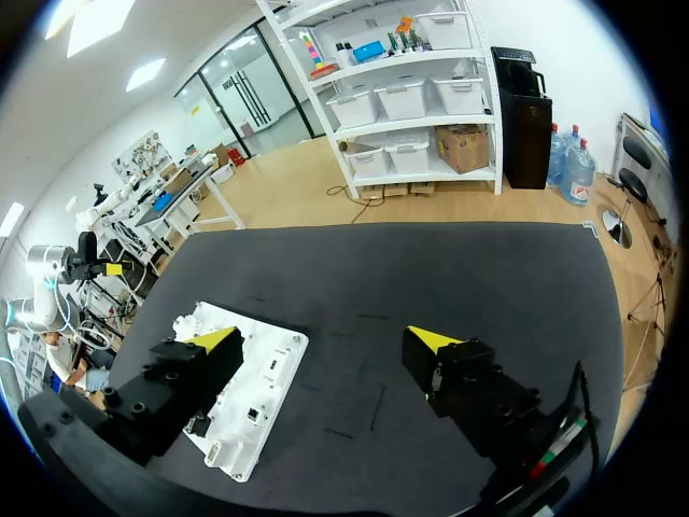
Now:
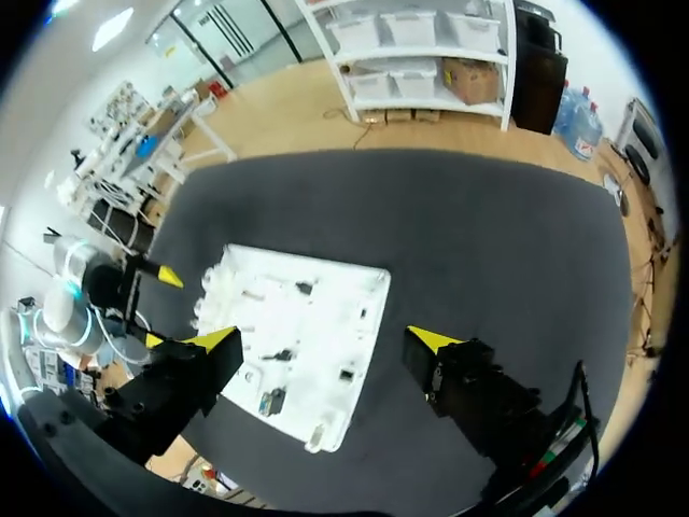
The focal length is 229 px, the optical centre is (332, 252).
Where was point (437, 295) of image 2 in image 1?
[347, 358]
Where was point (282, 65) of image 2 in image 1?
[296, 139]
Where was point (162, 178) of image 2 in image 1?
[175, 235]
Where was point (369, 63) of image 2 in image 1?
[366, 138]
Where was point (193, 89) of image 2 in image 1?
[213, 153]
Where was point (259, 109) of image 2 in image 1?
[271, 182]
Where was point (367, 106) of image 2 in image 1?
[366, 183]
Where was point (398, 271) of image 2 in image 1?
[317, 335]
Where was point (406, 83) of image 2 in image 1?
[400, 157]
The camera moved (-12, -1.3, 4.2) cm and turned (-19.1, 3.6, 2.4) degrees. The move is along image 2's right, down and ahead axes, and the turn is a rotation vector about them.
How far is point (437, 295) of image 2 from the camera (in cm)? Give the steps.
Same point in image 1: (347, 358)
Lens distortion: too large to triangulate
Estimated depth ≈ 24.8 cm
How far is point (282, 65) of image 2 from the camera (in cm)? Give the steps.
Same point in image 1: (296, 139)
Lens distortion: too large to triangulate
Estimated depth ≈ 237.1 cm
